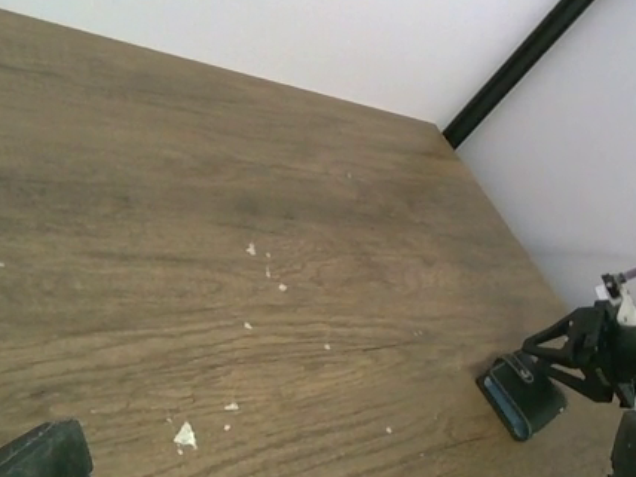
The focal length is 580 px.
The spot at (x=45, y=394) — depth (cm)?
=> 34.8 cm
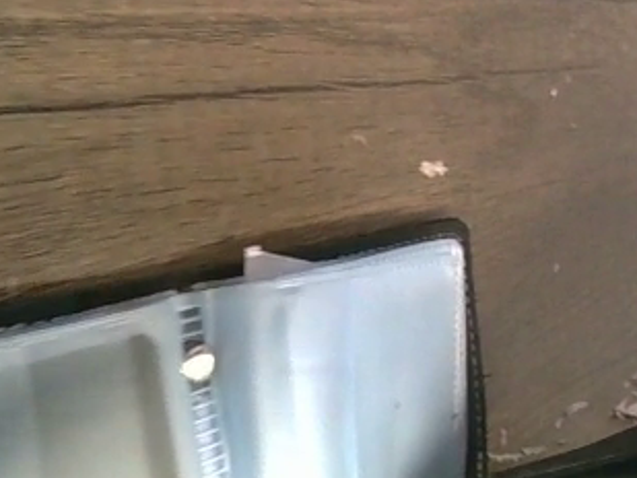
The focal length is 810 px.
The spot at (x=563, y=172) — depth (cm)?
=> 23.2 cm
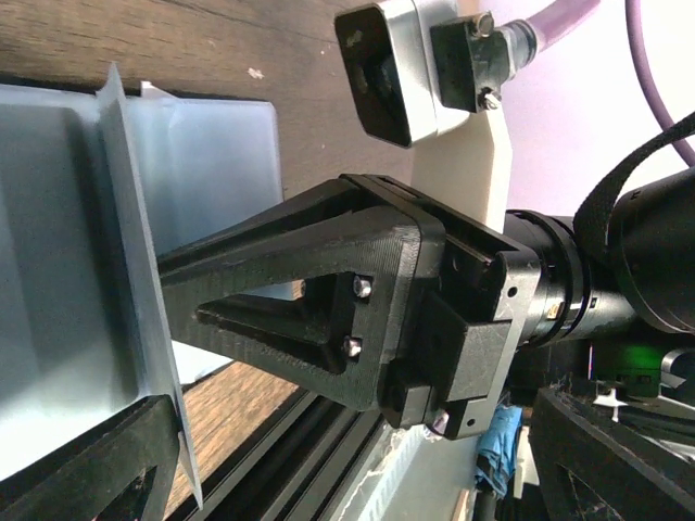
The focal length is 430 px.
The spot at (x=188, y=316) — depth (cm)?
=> 12.3 cm
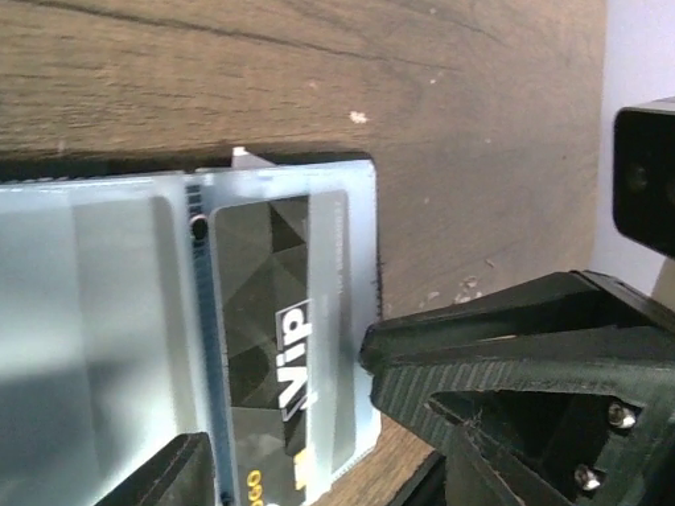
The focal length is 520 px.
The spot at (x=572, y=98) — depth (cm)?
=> 43.4 cm
